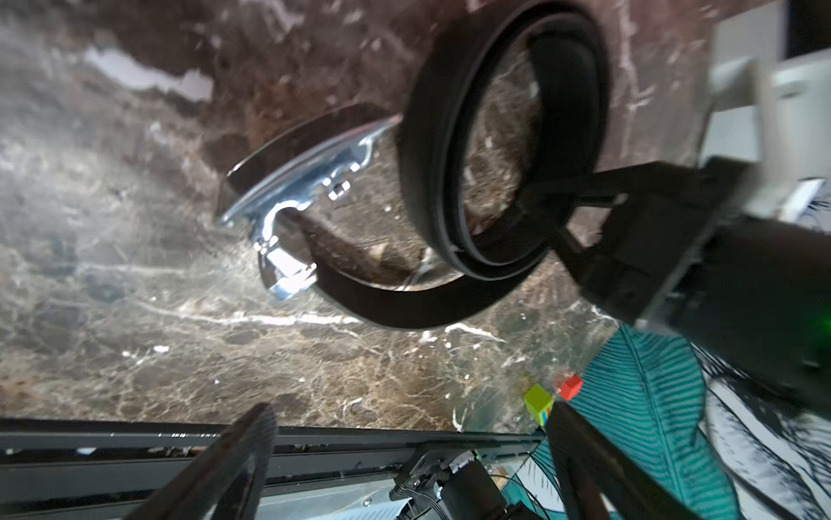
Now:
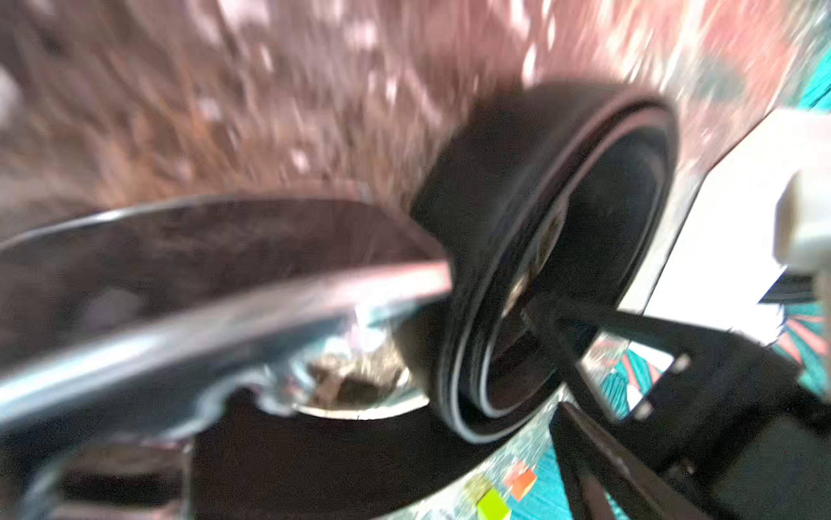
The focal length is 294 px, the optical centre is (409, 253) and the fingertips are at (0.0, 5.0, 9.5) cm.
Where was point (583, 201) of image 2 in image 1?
[548, 99]
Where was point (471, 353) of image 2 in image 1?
[451, 205]
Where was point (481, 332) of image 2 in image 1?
[453, 183]
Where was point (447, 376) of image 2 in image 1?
[435, 221]
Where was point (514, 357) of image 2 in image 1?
[509, 234]
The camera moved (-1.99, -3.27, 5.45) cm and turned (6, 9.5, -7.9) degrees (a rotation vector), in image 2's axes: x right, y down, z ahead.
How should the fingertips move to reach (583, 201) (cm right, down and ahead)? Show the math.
Same point in image 1: (548, 99)
Lens distortion: small
Without the rotation = (548, 99) rotated by (-6, -9.5, 7.9) degrees = (503, 159)
Shift in x = 503 − 583 = -80 px
Pixels from centre = 503 − 409 = 94 px
Depth = (focal length × move right − pixels from centre × move ahead) / shift = (294 × (-1.99) − 94 × 5.45) / (-80) = (-585.06 − 512.3) / (-80) = -1097.36 / (-80) = 13.7 cm
Right of the camera = (x − centre x) × depth / focal length = (583 − 409) × 13.7 / 294 = 8.1 cm
Down from the camera = (y − centre y) × depth / focal length = (201 − 253) × 13.7 / 294 = -2.4 cm
From the fingertips = (right, down, depth) − fingertips = (8.1, -2.4, 13.7) − (0.0, 5.0, 9.5) = (8.1, -7.4, 4.2) cm
Would closing now pinch that exact spot? no
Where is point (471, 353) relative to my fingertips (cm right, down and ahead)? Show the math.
Same point in image 1: (451, 205)
Lens distortion: small, but non-square pixels can throw off triangulation
Depth ≈ 8.0 cm
Right of the camera ≈ 1.7 cm
Down from the camera ≈ 2.5 cm
From the fingertips = (right, down, depth) − fingertips = (1.7, 2.5, 8.0) − (0.0, 5.0, 9.5) = (1.7, -2.5, -1.5) cm
Would closing now pinch that exact spot? no
